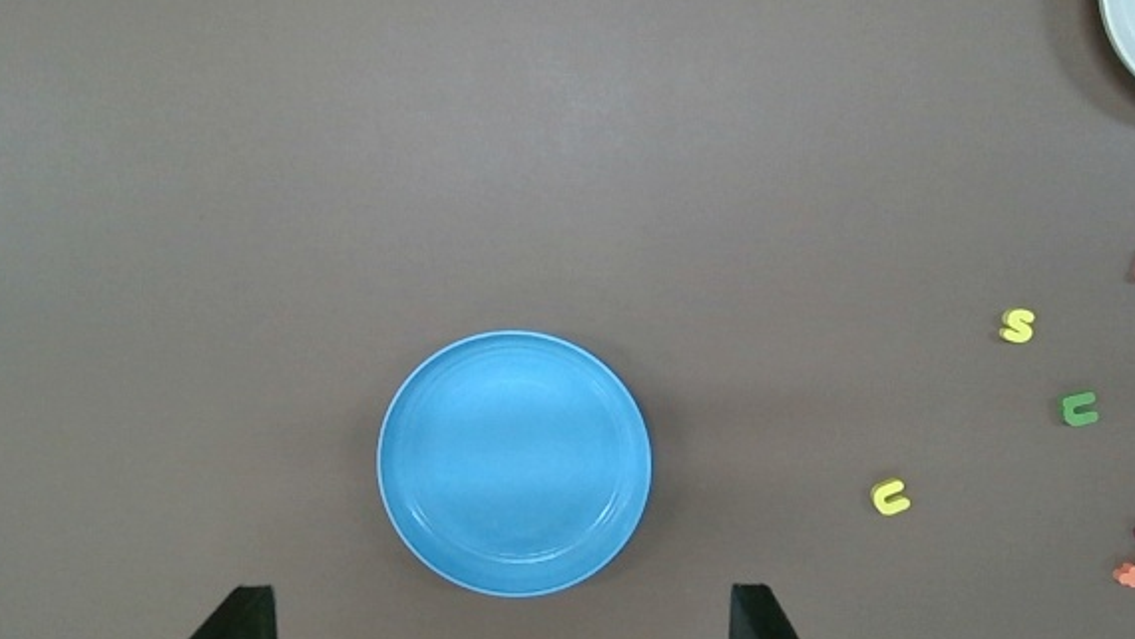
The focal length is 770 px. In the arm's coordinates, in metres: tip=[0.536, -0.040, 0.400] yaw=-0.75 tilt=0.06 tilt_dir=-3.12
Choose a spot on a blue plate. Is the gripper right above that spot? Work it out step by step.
Blue plate: pixel (514, 440)
Spot straight below the gripper: (562, 323)
Offset right in the image ≈ -0.037 m
Offset up in the image ≈ -0.086 m
Image right, in the arm's axes = (cos(yaw), sin(yaw)) = (cos(-0.75), sin(-0.75)) = (0.732, -0.682)
Image up, in the arm's axes = (-sin(yaw), cos(yaw)) = (0.682, 0.732)
Move = offset right × image right + offset up × image up = -0.037 × (0.732, -0.682) + (-0.086) × (0.682, 0.732) = (-0.086, -0.038) m
Goal = tip + move = (0.536, -0.040) + (-0.086, -0.038) = (0.450, -0.078) m
Distance to move = √((-0.086)² + (-0.038)²) = 0.094 m
Lined up (within 0.02 m)? 0.094 ≥ 0.02, so no
